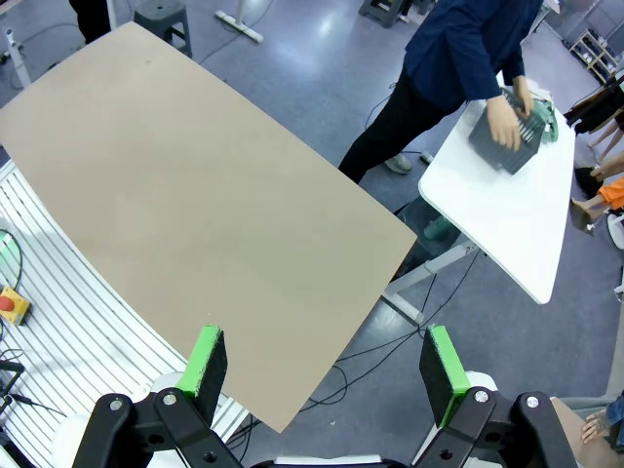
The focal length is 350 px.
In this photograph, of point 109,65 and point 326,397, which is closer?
point 109,65

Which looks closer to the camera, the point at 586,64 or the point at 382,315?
the point at 382,315

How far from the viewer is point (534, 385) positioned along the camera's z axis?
1860 millimetres

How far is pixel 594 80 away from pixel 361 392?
21.166 ft

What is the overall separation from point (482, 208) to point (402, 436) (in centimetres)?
121.9

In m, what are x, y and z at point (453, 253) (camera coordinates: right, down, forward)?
(0.522, 0.042, 1.244)

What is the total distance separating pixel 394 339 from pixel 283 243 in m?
1.172

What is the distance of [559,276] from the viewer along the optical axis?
2.250 meters

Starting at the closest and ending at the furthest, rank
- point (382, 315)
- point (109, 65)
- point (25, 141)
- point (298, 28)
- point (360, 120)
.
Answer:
point (25, 141), point (109, 65), point (382, 315), point (360, 120), point (298, 28)

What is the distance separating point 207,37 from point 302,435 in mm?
2585

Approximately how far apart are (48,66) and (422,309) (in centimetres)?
299.2

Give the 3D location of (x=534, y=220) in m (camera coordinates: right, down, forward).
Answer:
(0.794, -0.078, 1.095)

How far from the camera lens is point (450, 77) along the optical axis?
3.409 feet

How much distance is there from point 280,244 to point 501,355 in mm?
1761

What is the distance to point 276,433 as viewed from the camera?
144.4 cm

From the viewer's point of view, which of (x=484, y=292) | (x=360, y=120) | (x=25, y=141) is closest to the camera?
(x=25, y=141)

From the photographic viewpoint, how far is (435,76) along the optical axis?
1.060m

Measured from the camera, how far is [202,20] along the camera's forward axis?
2249 mm

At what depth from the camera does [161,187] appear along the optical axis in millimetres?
776

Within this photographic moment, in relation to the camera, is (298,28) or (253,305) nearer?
(253,305)

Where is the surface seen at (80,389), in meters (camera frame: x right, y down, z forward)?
(-0.570, 0.360, 0.681)

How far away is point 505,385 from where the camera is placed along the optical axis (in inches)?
71.12

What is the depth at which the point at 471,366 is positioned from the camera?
179.3 centimetres
